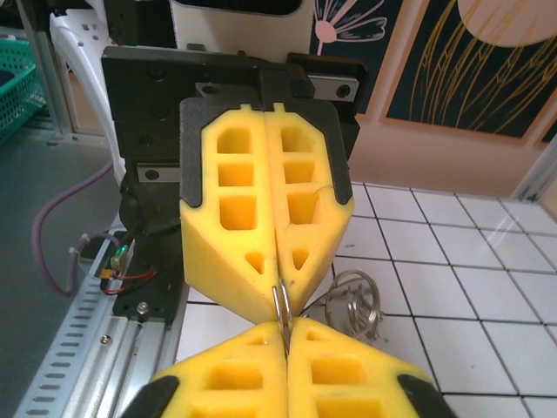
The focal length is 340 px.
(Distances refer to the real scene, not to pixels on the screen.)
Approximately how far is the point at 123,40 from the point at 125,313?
293 millimetres

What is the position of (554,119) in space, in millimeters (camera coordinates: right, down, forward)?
(569, -191, 700)

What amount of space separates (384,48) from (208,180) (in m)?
0.616

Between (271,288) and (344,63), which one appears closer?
(271,288)

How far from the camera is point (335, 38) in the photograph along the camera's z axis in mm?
591

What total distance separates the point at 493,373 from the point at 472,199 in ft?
1.301

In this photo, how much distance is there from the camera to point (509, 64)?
0.627 meters

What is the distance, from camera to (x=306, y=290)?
0.307ft

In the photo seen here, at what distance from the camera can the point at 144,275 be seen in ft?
1.389

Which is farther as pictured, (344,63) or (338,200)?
(344,63)

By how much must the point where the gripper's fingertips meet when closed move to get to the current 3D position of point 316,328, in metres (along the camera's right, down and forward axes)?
(0.007, -0.006, -0.010)

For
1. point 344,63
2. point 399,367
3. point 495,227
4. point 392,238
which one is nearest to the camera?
point 399,367

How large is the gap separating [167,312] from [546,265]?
0.621m

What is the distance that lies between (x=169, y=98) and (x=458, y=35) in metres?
0.644

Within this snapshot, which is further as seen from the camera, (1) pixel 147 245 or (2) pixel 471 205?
(2) pixel 471 205

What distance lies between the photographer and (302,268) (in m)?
0.093

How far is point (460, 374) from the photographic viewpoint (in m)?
0.407

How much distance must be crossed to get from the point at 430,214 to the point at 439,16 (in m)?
0.341

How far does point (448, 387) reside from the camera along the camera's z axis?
39.2 centimetres

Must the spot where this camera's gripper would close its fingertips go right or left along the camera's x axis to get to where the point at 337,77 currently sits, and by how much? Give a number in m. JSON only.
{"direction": "right", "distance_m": 0.022}

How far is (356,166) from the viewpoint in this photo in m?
0.757

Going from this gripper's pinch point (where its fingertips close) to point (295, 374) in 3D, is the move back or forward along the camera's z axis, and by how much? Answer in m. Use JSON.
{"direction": "back", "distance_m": 0.029}

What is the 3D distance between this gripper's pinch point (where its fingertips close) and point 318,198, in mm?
41

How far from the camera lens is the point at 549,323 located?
0.488 m

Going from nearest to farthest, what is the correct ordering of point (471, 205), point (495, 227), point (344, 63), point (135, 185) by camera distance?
1. point (344, 63)
2. point (135, 185)
3. point (495, 227)
4. point (471, 205)

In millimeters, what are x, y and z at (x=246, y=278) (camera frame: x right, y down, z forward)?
(-8, 17, 88)

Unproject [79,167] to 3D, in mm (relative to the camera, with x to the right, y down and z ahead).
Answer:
(-342, -77, 587)
